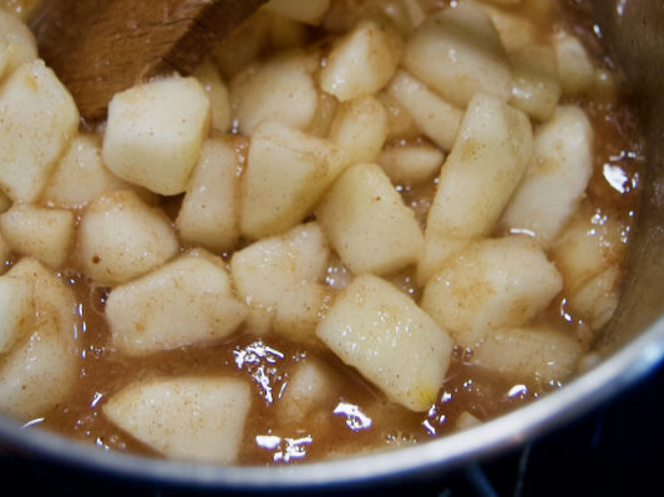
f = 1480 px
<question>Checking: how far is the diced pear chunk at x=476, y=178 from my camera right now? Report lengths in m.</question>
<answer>approximately 0.275 m</answer>
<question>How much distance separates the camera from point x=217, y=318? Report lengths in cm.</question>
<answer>approximately 26.4 cm</answer>
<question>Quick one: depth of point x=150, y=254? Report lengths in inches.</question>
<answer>approximately 10.7 in</answer>
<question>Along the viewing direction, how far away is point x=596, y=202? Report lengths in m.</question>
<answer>approximately 0.290 m</answer>
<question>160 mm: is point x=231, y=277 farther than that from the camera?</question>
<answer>yes</answer>
